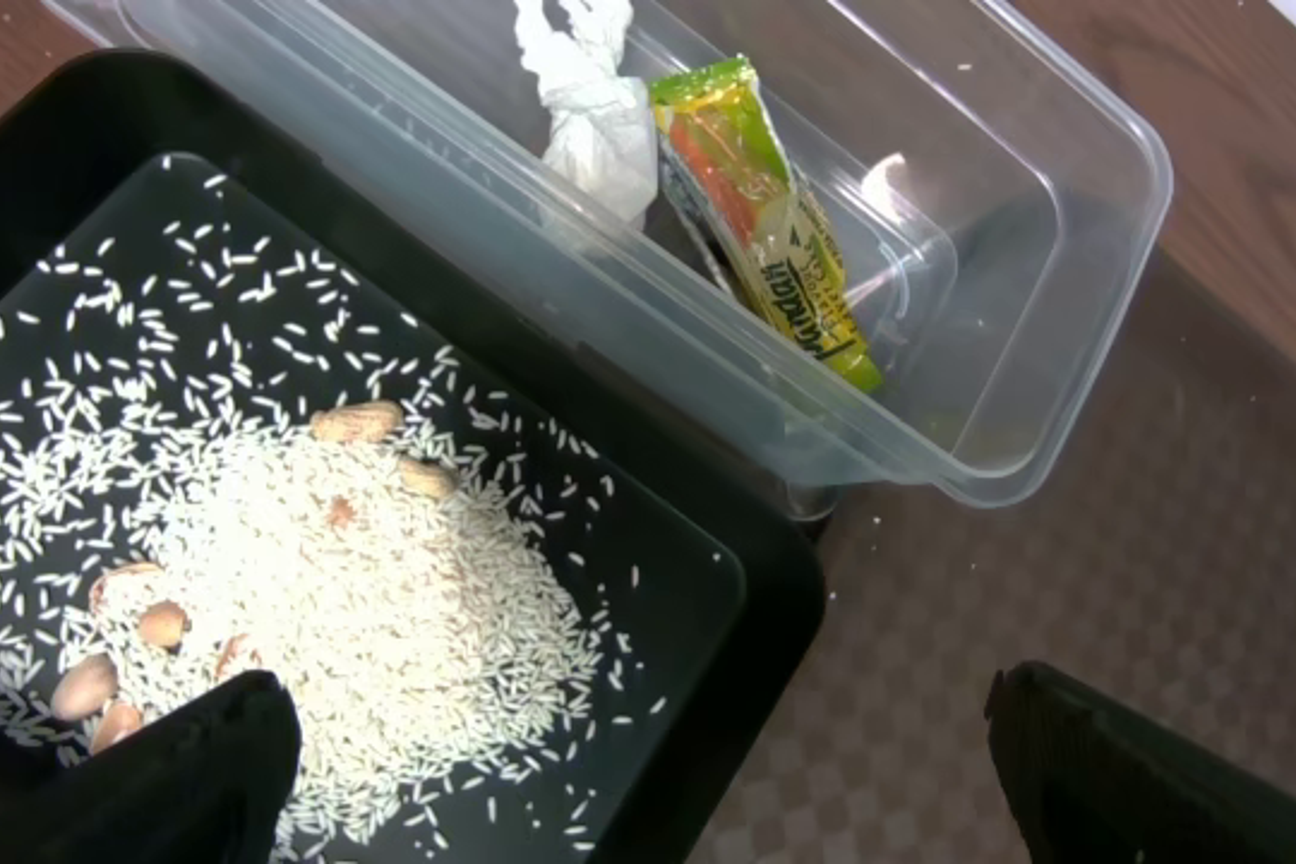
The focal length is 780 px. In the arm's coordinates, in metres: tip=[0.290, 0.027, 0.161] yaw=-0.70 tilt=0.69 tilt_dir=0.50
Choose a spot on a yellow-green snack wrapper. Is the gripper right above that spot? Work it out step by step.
Yellow-green snack wrapper: pixel (764, 217)
Going straight down, the gripper lands at: (485, 625)
Offset right in the picture: about 0.090 m
Offset up in the picture: about 0.142 m
Picture right, in the arm's axes = (cos(yaw), sin(yaw)) = (cos(-0.70), sin(-0.70)) = (0.765, -0.644)
Picture up, in the arm's axes = (-sin(yaw), cos(yaw)) = (0.644, 0.765)
Move = offset right * picture right + offset up * picture up = 0.090 * (0.765, -0.644) + 0.142 * (0.644, 0.765) = (0.160, 0.051) m
Target = tip + move = (0.290, 0.027) + (0.160, 0.051) = (0.450, 0.078) m
Length of the move = sqrt(0.160^2 + 0.051^2) = 0.168 m
Lined up (within 0.02 m)? 0.168 >= 0.02, so no
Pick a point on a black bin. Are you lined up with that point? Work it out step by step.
Black bin: pixel (776, 598)
Going straight down, the gripper lands at: (485, 625)
Offset right in the picture: about 0.097 m
Offset up in the picture: about 0.009 m
Picture right, in the arm's axes = (cos(yaw), sin(yaw)) = (cos(-0.70), sin(-0.70)) = (0.765, -0.644)
Picture up, in the arm's axes = (-sin(yaw), cos(yaw)) = (0.644, 0.765)
Move = offset right * picture right + offset up * picture up = 0.097 * (0.765, -0.644) + 0.009 * (0.644, 0.765) = (0.080, -0.056) m
Target = tip + move = (0.290, 0.027) + (0.080, -0.056) = (0.370, -0.029) m
Length of the move = sqrt(0.080^2 + (-0.056)^2) = 0.098 m
Lined up (within 0.02 m)? 0.098 >= 0.02, so no
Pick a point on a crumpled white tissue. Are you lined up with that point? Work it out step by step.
Crumpled white tissue: pixel (582, 109)
Going straight down, the gripper lands at: (485, 625)
Offset right in the picture: about 0.021 m
Offset up in the picture: about 0.166 m
Picture right, in the arm's axes = (cos(yaw), sin(yaw)) = (cos(-0.70), sin(-0.70)) = (0.765, -0.644)
Picture up, in the arm's axes = (-sin(yaw), cos(yaw)) = (0.644, 0.765)
Move = offset right * picture right + offset up * picture up = 0.021 * (0.765, -0.644) + 0.166 * (0.644, 0.765) = (0.123, 0.113) m
Target = tip + move = (0.290, 0.027) + (0.123, 0.113) = (0.413, 0.140) m
Length of the move = sqrt(0.123^2 + 0.113^2) = 0.167 m
Lined up (within 0.02 m)? 0.167 >= 0.02, so no
